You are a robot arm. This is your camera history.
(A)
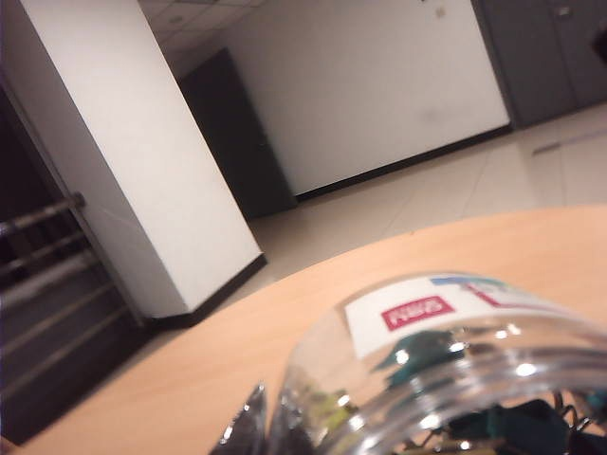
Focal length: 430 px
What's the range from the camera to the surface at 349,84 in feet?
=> 15.6
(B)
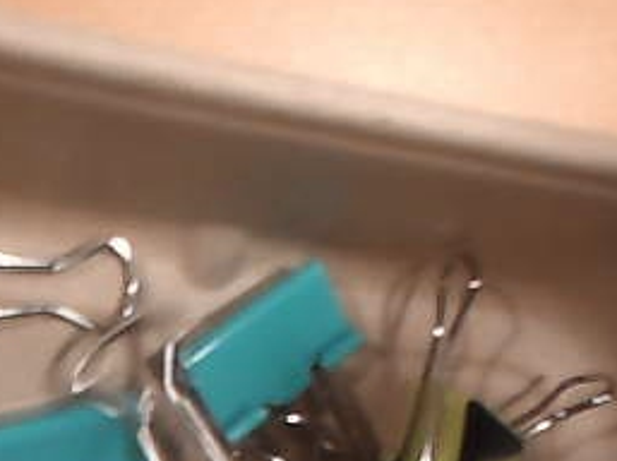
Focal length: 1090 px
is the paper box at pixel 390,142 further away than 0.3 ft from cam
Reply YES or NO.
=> YES
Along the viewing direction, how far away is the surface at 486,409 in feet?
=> 0.6
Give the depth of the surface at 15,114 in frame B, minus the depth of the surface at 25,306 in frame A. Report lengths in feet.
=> -8.7
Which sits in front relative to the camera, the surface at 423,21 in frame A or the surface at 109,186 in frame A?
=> surface at 109,186 in frame A
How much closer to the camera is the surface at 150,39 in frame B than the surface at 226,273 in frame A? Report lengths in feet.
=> 10.6
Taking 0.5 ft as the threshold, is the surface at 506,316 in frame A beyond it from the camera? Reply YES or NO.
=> NO
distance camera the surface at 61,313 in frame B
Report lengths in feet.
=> 0.5
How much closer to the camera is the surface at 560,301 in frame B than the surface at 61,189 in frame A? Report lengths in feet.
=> 9.6
